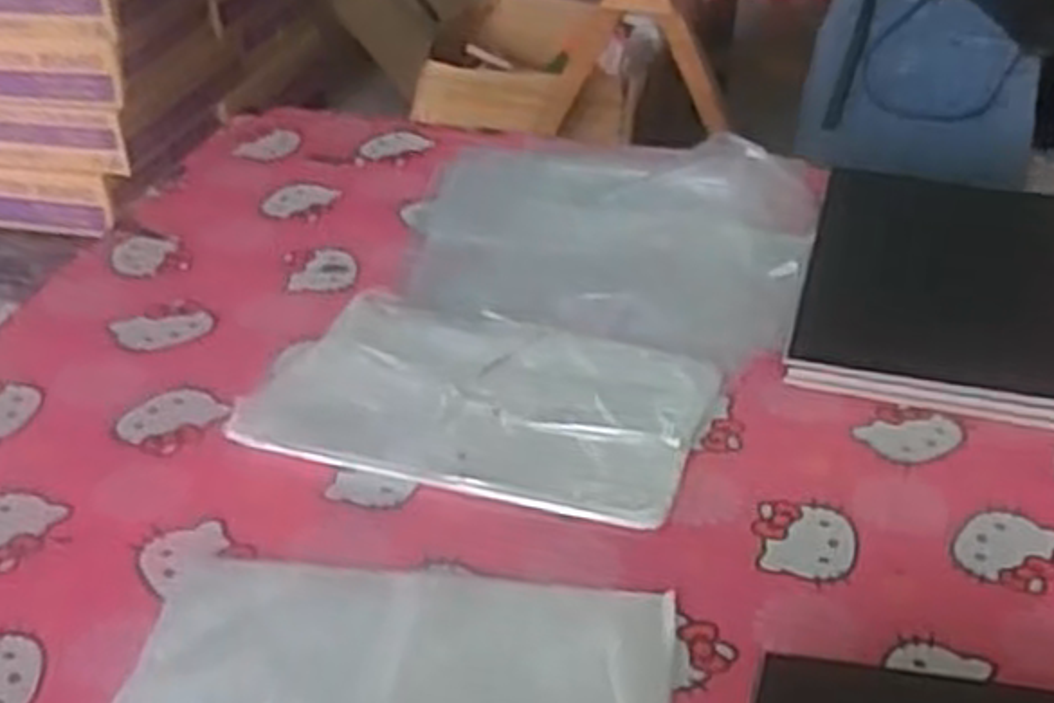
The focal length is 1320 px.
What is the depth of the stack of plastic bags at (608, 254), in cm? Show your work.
Endpoints: (417, 209), (799, 292)
Physical size ≈ 38.9 cm
Size in the image = √((799 - 417)² + (292 - 209)²) = 391 px
Depth = focal length × physical size / size in the image = 1320 × 38.9 / 391 = 131.3 cm
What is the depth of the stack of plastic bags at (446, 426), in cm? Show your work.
Endpoints: (278, 361), (697, 447)
Physical size ≈ 33.4 cm
Size in the image = √((697 - 278)² + (447 - 361)²) = 428 px
Depth = focal length × physical size / size in the image = 1320 × 33.4 / 428 = 103.0 cm
